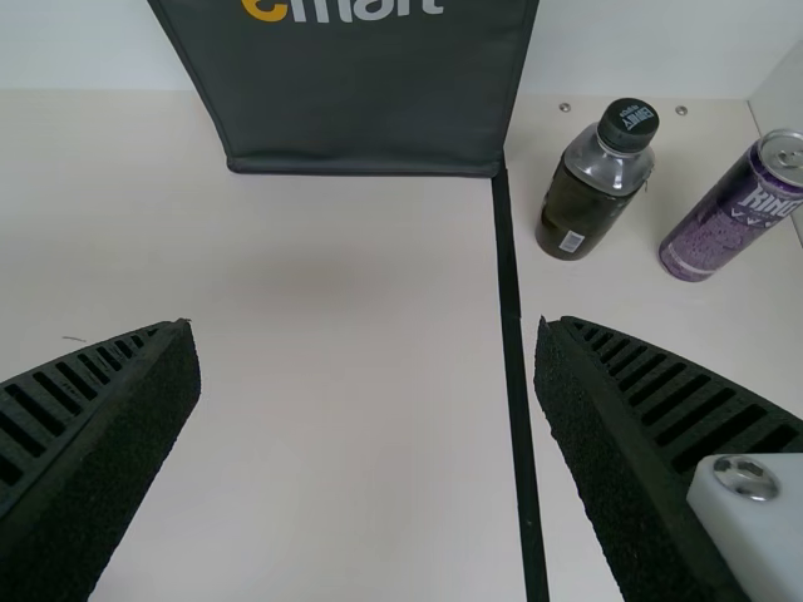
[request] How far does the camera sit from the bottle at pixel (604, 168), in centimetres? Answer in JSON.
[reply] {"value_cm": 38.5}
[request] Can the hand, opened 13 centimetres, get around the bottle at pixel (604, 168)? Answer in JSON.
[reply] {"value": true}
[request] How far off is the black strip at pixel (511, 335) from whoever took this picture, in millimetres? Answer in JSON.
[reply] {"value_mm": 465}
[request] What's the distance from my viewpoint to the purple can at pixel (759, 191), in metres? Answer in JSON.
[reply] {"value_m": 0.371}
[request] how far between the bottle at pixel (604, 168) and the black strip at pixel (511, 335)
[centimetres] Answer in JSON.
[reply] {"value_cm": 16.8}
